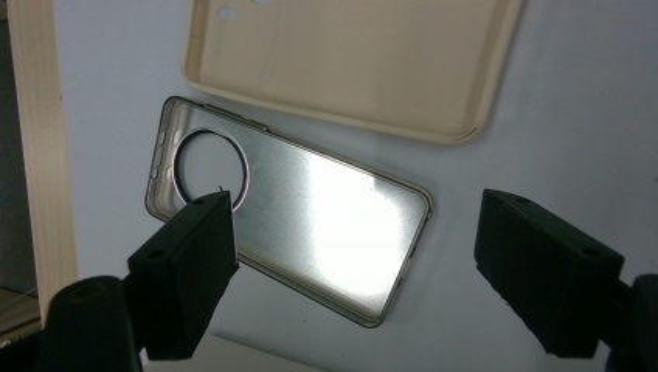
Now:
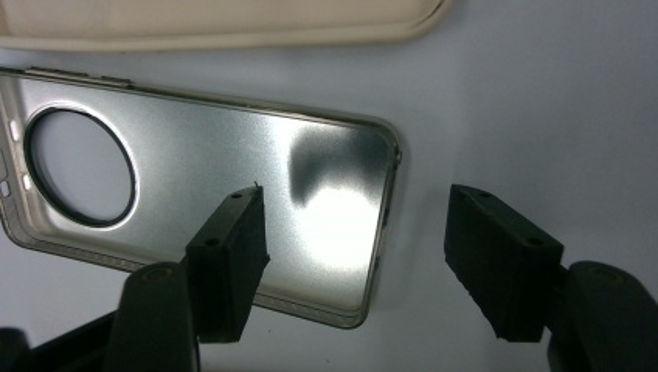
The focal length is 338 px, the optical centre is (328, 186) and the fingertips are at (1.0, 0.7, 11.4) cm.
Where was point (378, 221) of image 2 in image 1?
[406, 253]
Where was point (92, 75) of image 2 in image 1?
[244, 117]
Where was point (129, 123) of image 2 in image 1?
[256, 152]
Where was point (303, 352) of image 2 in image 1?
[326, 343]
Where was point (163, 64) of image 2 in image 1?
[292, 121]
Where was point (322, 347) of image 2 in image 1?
[342, 342]
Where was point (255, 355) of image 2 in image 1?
[287, 340]
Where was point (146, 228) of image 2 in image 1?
[241, 222]
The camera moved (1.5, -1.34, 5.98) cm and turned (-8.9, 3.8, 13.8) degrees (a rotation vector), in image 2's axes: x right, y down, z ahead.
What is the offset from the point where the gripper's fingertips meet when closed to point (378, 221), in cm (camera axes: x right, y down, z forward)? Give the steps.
Match in image 1: (406, 253)
Lens distortion: small
Without the rotation = (406, 253) rotated by (8.9, -3.8, -13.8) degrees = (389, 182)
Shift in y = 182 − 221 = -39 px
Pixels from centre = 182 − 186 = -4 px
Depth = (focal length × move down − pixels from centre × move ahead) / shift = (338 × (-1.34) − (-4) × 5.98) / (-39) = (-452.92 − (-23.92)) / (-39) = -429 / (-39) = 11.0 cm
Right of the camera = (x − centre x) × depth / focal length = (378 − 328) × 11.0 / 338 = 1.6 cm
Down from the camera = (y − centre y) × depth / focal length = (221 − 186) × 11.0 / 338 = 1.1 cm
From the fingertips = (right, down, depth) − fingertips = (1.6, 1.1, 11.0) − (1.0, 0.7, 11.4) = (0.6, 0.4, -0.4) cm
Between the fingers? yes
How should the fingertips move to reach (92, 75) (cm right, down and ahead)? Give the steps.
Match in image 1: (244, 117)
Lens distortion: small
Without the rotation = (244, 117) rotated by (8.9, -3.8, -13.8) degrees = (194, 85)
Shift in x = 194 − 92 = 102 px
Pixels from centre = 194 − 328 = -134 px
Depth = (focal length × move right − pixels from centre × move ahead) / shift = (338 × 1.5 − (-134) × 5.98) / 102 = (507 − (-801.32)) / 102 = 1308.32 / 102 = 12.8 cm
Right of the camera = (x − centre x) × depth / focal length = (92 − 328) × 12.8 / 338 = -8.9 cm
Down from the camera = (y − centre y) × depth / focal length = (75 − 186) × 12.8 / 338 = -4.2 cm
From the fingertips = (right, down, depth) − fingertips = (-8.9, -4.2, 12.8) − (1.0, 0.7, 11.4) = (-9.9, -4.9, 1.4) cm
Between the fingers? no
